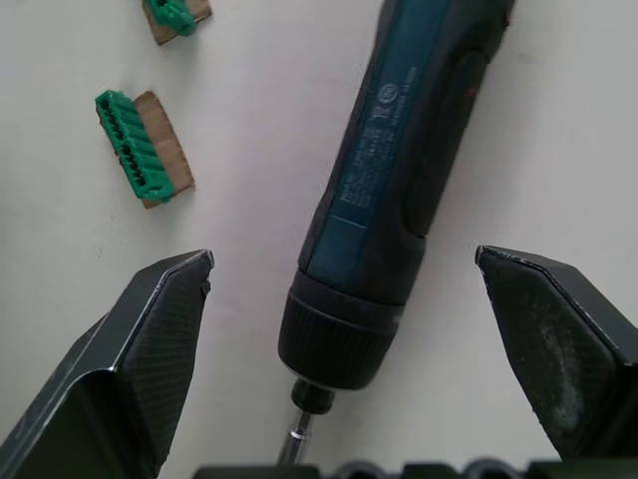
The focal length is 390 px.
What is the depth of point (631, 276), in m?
0.117
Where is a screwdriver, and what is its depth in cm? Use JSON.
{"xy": [435, 45], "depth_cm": 10.9}
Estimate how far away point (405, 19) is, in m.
0.112
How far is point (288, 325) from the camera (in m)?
0.128
